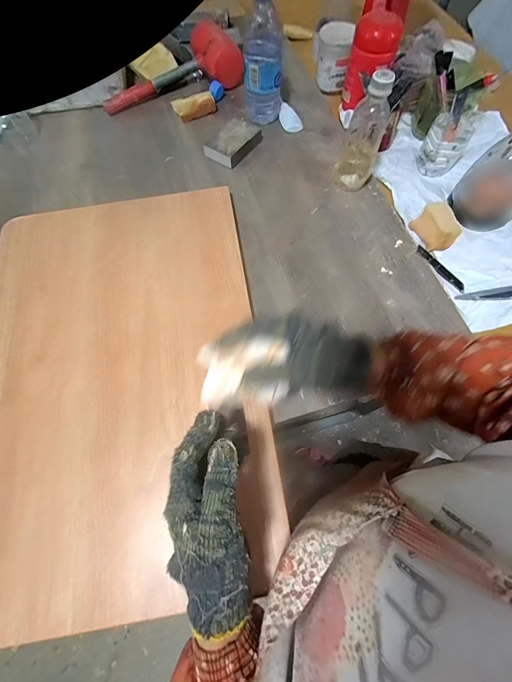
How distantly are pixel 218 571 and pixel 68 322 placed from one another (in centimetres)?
37.6

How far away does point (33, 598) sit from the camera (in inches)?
12.22

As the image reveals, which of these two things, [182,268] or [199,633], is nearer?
[199,633]

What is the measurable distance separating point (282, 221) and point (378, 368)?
333 mm

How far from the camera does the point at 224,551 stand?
21.5cm

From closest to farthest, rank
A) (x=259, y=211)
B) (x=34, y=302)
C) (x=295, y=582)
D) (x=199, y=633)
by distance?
(x=199, y=633) < (x=295, y=582) < (x=34, y=302) < (x=259, y=211)

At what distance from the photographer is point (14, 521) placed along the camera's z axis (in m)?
0.336

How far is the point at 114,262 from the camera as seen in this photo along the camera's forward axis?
0.470 m

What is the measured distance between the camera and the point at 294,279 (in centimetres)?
47.9

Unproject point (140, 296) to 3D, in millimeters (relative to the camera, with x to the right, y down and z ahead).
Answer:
(-170, -65, 444)

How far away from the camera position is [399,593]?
0.179 meters

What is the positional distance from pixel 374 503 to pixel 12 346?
1.567 ft

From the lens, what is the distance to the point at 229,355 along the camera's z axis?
0.289 meters

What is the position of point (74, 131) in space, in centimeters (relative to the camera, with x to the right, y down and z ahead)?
(-37.7, -43.5, 62.5)

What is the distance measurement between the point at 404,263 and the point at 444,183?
210 millimetres

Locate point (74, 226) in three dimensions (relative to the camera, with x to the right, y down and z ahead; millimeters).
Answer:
(-296, -187, 491)

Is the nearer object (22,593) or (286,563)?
(286,563)

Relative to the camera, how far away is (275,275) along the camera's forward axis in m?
0.484

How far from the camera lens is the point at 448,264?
495 millimetres

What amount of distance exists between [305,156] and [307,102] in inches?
6.21

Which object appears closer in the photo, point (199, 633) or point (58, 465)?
point (199, 633)

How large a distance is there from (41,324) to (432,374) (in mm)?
493

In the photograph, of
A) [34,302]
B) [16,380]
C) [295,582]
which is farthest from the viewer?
[34,302]
